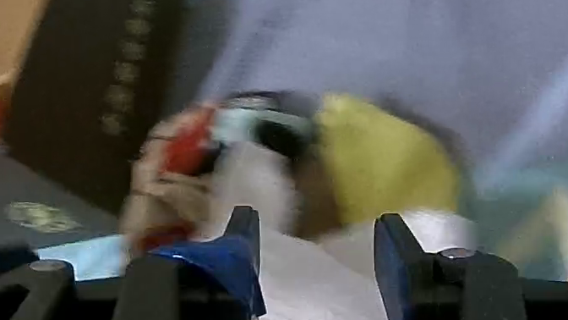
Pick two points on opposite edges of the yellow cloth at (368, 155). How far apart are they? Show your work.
Actual size ≈ 5.0 cm
Edge pixels: (323, 160), (442, 147)
Size in the image = √((442 - 323)² + (160 - 147)²) = 120 px
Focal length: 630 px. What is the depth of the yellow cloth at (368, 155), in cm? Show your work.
Distance from the camera = focal length × actual size / size in the image = 630 × 5.0 / 120 = 26.2 cm
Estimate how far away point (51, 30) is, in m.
0.325
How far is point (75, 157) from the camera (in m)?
0.318
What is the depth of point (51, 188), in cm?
30.4
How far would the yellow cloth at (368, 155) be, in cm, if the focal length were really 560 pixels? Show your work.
Distance from the camera = focal length × actual size / size in the image = 560 × 5.0 / 120 = 23.3 cm
